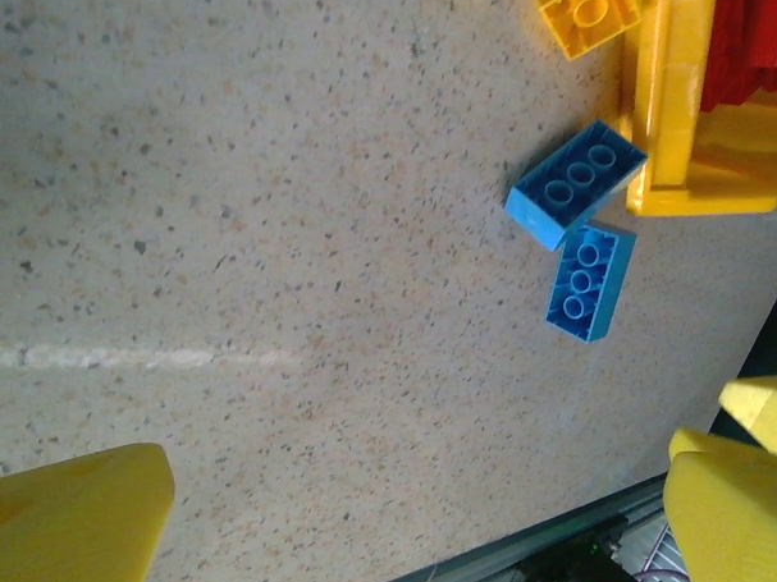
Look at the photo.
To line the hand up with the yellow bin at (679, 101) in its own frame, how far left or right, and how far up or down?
Right 4.7 in, up 1.9 in
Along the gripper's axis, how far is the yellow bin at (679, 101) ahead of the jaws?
Around 6.9 in
